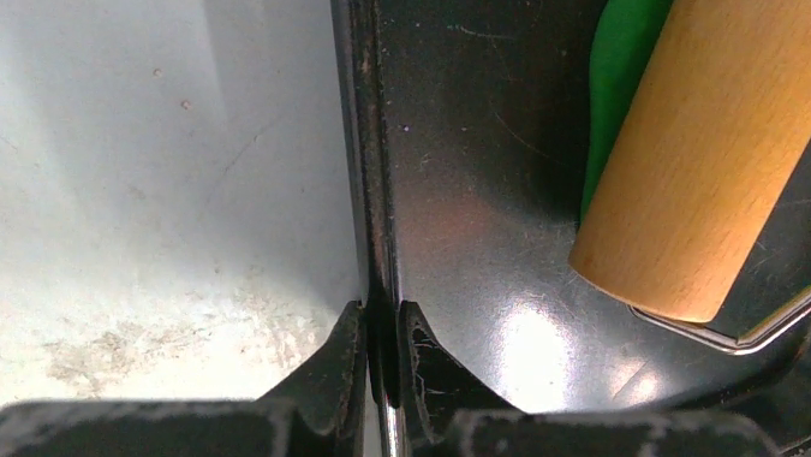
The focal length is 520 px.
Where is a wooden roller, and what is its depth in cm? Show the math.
Location: (769, 21)
Edges: (646, 70), (801, 153)
Span in the image = sqrt((801 - 646)^2 + (153 - 70)^2) = 176 px
True span: about 4.0 cm
Depth = focal length * true span / span in the image = 520 * 4.0 / 176 = 11.8 cm
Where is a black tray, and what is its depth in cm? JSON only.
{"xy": [465, 34], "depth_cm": 12.4}
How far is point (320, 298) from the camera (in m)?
0.147
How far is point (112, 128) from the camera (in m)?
0.109
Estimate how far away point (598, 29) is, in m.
0.136
